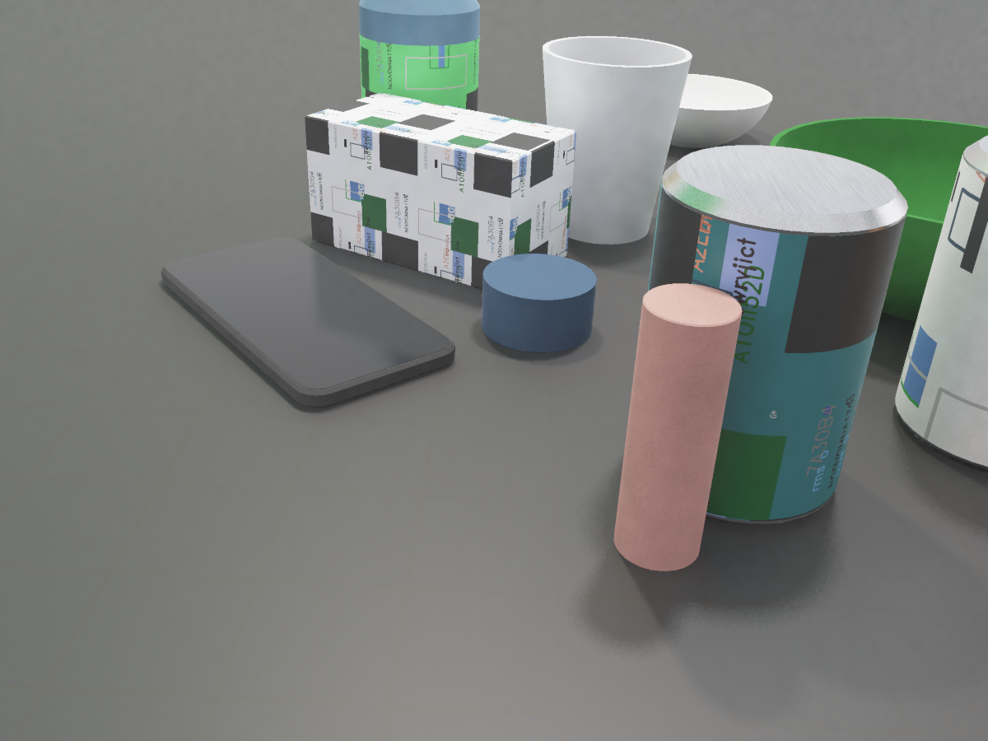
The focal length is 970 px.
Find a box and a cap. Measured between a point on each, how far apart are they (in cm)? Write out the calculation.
Box: pixel (437, 184), depth: about 46.8 cm
Cap: pixel (538, 302), depth: about 41.3 cm
Difference in the image plane: about 7.6 cm
Depth difference = 46.8 - 41.3 = 5.5 cm
Distance = sqrt(difference in the image plane^2 + depth difference^2) = sqrt(7.6^2 + 5.5^2) = 9.4 cm
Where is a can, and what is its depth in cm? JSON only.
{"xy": [795, 305], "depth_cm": 28.0}
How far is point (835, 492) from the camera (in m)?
0.342
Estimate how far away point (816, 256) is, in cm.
27.2
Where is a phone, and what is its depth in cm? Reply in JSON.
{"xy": [307, 320], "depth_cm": 42.7}
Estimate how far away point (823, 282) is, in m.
0.277
